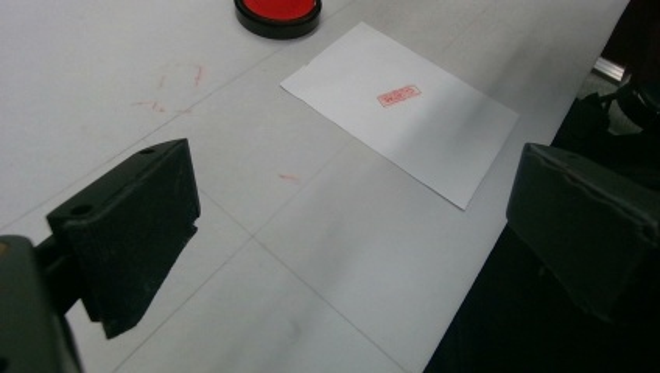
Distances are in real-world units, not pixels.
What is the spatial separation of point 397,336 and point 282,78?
0.182 m

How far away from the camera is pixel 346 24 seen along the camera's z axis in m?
0.281

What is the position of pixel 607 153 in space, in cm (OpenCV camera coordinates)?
(24.0, -2.9, 28.9)

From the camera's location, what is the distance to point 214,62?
0.240 metres

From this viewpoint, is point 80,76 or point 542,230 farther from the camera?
point 80,76

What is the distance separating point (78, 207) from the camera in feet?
0.200

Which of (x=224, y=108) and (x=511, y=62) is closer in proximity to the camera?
(x=224, y=108)

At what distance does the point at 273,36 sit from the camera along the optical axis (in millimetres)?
257

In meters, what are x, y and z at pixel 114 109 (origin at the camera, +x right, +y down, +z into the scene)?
(-0.134, -0.048, 0.209)

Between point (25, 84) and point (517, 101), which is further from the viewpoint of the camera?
point (517, 101)

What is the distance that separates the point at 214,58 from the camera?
0.242 meters

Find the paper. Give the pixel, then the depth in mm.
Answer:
(400,109), 242 mm

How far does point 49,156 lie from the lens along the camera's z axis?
0.616 ft

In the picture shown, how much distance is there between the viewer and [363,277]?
0.179 m

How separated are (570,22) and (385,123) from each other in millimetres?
253

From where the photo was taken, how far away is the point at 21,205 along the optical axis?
0.564ft

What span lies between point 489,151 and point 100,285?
0.770 feet
